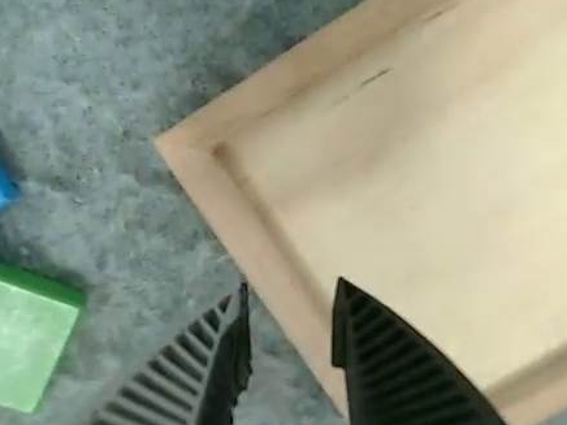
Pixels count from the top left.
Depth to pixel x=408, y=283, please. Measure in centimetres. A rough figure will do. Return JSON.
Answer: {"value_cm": 16}
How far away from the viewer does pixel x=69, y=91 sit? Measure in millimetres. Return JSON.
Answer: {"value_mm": 153}
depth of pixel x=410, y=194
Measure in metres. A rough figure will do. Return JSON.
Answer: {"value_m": 0.16}
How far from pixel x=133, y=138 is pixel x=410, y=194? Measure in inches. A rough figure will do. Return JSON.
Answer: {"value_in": 3}
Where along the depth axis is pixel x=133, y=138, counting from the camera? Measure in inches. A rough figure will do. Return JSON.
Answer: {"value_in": 6}
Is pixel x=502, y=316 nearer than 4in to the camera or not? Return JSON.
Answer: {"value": false}
